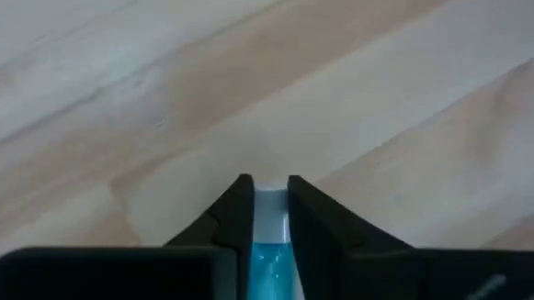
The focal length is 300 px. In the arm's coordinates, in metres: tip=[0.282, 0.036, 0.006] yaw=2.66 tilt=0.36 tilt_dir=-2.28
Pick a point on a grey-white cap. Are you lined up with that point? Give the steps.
Grey-white cap: at (271, 203)
Going straight down, the gripper lands at: (270, 186)
Error right in the image ≈ 0.000 m
Error up in the image ≈ -0.006 m
Image right, in the arm's axes = (cos(yaw), sin(yaw)) = (cos(2.66), sin(2.66)) = (-0.886, 0.463)
Image up, in the arm's axes = (-sin(yaw), cos(yaw)) = (-0.463, -0.886)
Move = error right * image right + error up * image up = 0.000 * (-0.886, 0.463) + (-0.006) * (-0.463, -0.886) = (0.003, 0.005) m
New position = tip + move = (0.282, 0.036) + (0.003, 0.005) = (0.285, 0.041) m
Distance to move = sqrt(0.003^2 + 0.005^2) = 0.006 m
Lined up (within 0.02 m)? 0.006 < 0.02, so yes
